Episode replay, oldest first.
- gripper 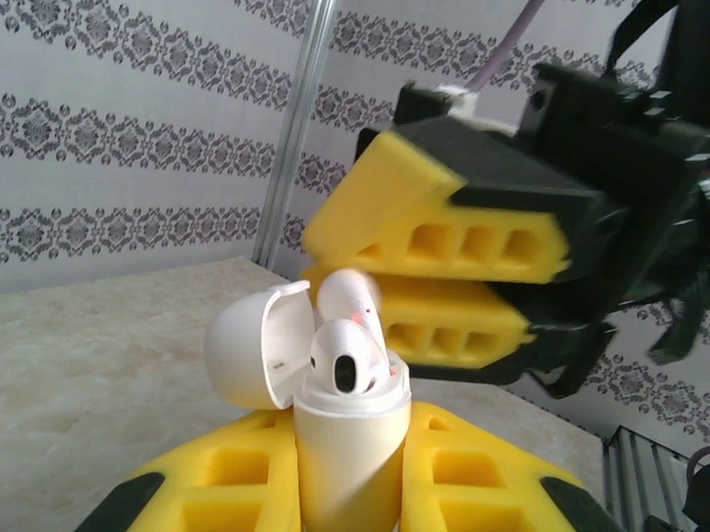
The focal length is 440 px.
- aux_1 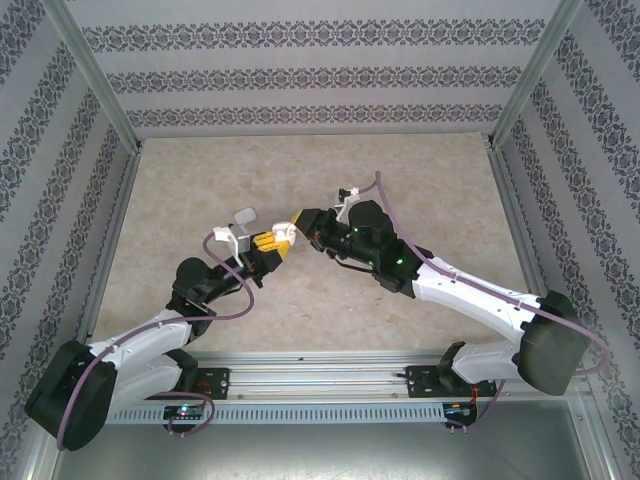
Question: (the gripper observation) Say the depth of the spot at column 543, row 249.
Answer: 0.107 m.

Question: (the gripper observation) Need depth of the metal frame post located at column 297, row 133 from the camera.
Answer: 0.878 m.

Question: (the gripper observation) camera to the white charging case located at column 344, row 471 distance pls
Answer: 0.070 m.

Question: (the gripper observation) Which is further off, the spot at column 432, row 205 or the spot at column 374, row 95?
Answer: The spot at column 374, row 95.

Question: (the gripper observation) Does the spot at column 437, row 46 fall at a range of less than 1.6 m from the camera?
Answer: Yep.

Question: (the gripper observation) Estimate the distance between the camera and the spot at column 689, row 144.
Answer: 0.106 m.

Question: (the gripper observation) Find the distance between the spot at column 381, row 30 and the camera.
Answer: 0.779 m.

